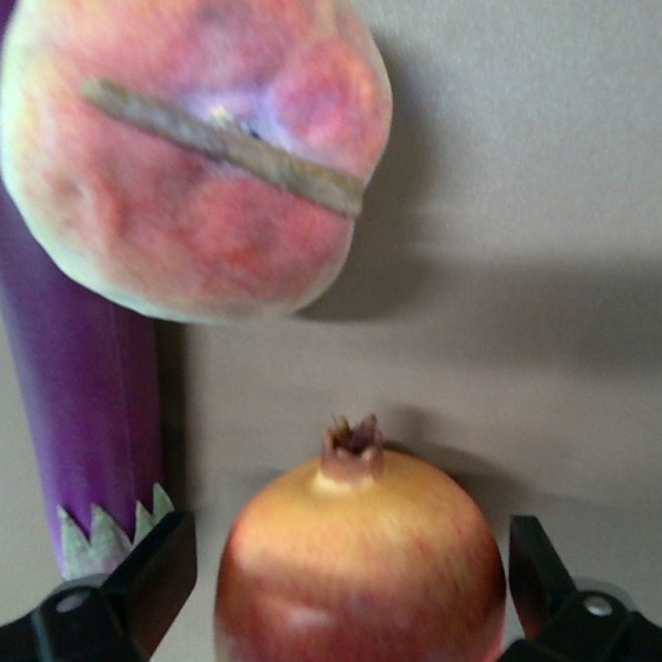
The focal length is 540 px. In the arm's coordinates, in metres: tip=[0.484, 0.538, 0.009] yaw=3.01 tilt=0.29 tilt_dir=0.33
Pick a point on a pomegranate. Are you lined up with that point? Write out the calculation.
Pomegranate: at (359, 566)
Spot straight below the gripper: (370, 502)
Offset right in the picture ≈ 0.015 m (measured parallel to the ground, though from here the point appears left of the landing spot)
Offset up in the picture ≈ 0.021 m (measured parallel to the ground, though from here the point appears below the landing spot)
Picture right, in the arm's axes = (cos(yaw), sin(yaw)) = (cos(3.01), sin(3.01)) = (-0.991, 0.131)
Picture up, in the arm's axes = (-sin(yaw), cos(yaw)) = (-0.131, -0.991)
Move = offset right × picture right + offset up × picture up = 0.015 × (-0.991, 0.131) + 0.021 × (-0.131, -0.991) = (-0.018, -0.019) m
Goal = tip + move = (0.484, 0.538) + (-0.018, -0.019) = (0.466, 0.519) m
Distance to move = √((-0.018)² + (-0.019)²) = 0.026 m
Lined up (within 0.02 m)? 0.026 ≥ 0.02, so no
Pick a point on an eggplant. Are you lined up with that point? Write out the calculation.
Eggplant: at (79, 374)
Spot straight below the gripper: (370, 502)
Offset right in the picture ≈ -0.077 m
Offset up in the picture ≈ 0.049 m
Picture right, in the arm's axes = (cos(yaw), sin(yaw)) = (cos(3.01), sin(3.01)) = (-0.991, 0.131)
Picture up, in the arm's axes = (-sin(yaw), cos(yaw)) = (-0.131, -0.991)
Move = offset right × picture right + offset up × picture up = -0.077 × (-0.991, 0.131) + 0.049 × (-0.131, -0.991) = (0.070, -0.059) m
Goal = tip + move = (0.484, 0.538) + (0.070, -0.059) = (0.554, 0.479) m
Distance to move = √(0.070² + (-0.059)²) = 0.092 m
Lined up (within 0.02 m)? 0.092 ≥ 0.02, so no
